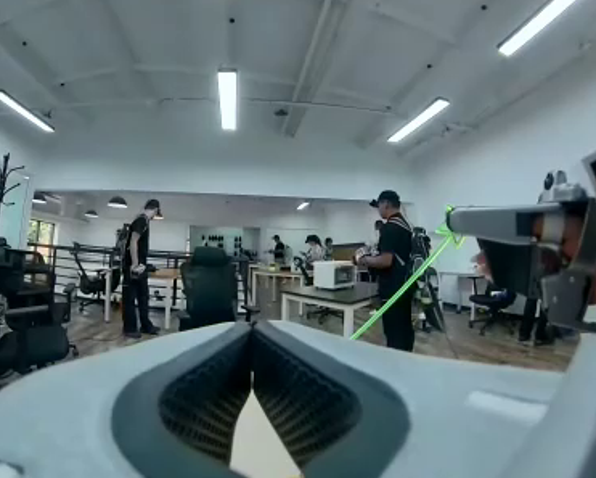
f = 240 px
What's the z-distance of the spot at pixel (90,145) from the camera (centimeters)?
344.8 cm
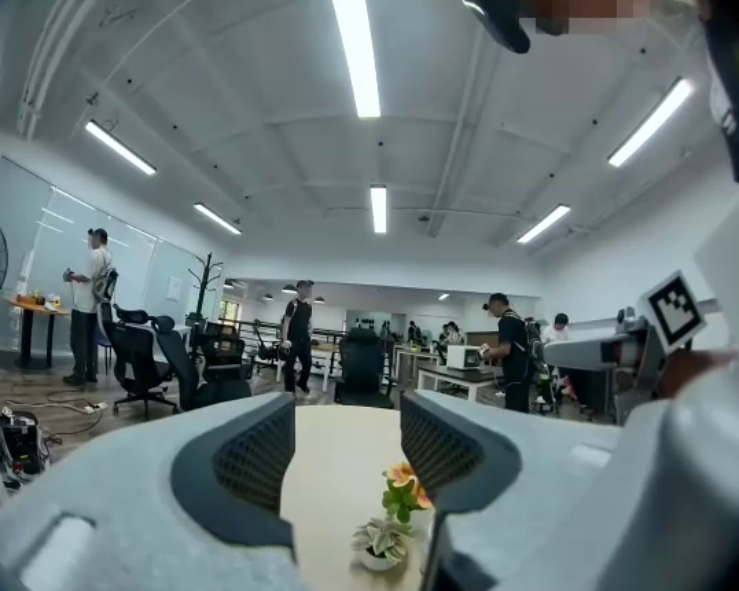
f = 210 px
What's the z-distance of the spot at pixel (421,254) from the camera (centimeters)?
461.6 cm
